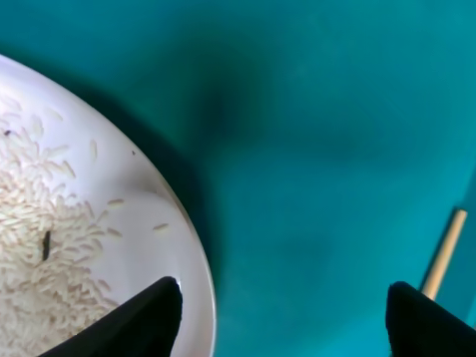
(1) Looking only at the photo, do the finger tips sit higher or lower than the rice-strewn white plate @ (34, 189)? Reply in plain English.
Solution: In the photo, the finger tips appear lower than the rice-strewn white plate @ (34, 189).
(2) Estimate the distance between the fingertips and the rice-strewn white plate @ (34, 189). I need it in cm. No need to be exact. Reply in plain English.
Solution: Measured from the fingertips, the rice-strewn white plate @ (34, 189) is 10cm away.
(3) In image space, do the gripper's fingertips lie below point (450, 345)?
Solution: No.
